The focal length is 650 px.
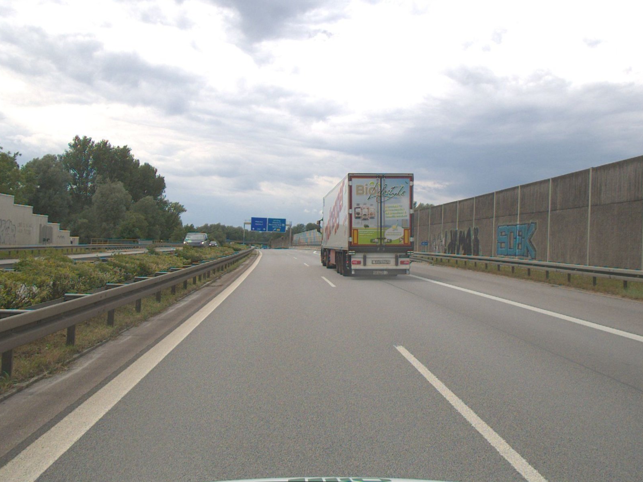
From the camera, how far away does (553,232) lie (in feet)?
94.8

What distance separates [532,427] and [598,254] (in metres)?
21.1

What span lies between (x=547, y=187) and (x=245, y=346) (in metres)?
23.7

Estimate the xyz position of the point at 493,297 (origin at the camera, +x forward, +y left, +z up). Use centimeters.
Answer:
(1723, -453, -142)

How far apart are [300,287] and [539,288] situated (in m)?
7.43

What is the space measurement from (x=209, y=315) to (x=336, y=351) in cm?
484

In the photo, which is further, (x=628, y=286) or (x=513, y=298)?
(x=628, y=286)

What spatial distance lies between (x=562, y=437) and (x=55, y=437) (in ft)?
12.9

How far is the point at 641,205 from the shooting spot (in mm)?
21646

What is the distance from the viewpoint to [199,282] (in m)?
21.4

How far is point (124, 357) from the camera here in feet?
27.7

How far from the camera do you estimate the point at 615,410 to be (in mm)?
5901

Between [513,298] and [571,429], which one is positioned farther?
[513,298]

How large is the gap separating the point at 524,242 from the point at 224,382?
2776 centimetres

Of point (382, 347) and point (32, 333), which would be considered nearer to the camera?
point (32, 333)

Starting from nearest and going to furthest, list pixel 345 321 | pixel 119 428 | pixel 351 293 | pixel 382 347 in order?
pixel 119 428
pixel 382 347
pixel 345 321
pixel 351 293

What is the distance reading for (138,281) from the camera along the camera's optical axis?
12.6 m

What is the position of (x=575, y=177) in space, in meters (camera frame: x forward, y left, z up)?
(26.87, -10.41, 2.48)

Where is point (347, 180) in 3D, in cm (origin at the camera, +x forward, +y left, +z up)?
(2615, -104, 230)

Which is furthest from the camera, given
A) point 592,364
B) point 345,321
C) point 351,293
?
point 351,293

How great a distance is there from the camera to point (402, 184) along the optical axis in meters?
24.6

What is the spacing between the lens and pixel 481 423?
550cm

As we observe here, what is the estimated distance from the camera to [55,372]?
7.40 m
